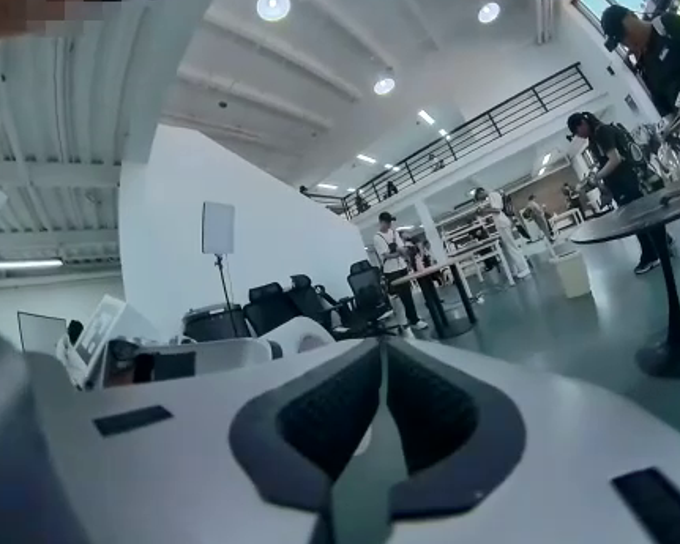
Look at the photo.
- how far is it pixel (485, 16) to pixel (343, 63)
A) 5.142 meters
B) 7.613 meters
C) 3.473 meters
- C) 3.473 meters
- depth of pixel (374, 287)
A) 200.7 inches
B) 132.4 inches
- B) 132.4 inches
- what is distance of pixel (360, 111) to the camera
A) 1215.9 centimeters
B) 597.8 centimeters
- B) 597.8 centimeters
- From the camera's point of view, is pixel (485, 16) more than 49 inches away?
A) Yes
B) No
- A) Yes
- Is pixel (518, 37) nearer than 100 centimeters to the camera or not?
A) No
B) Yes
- A) No
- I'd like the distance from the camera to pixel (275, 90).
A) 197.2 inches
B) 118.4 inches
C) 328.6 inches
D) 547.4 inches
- A) 197.2 inches
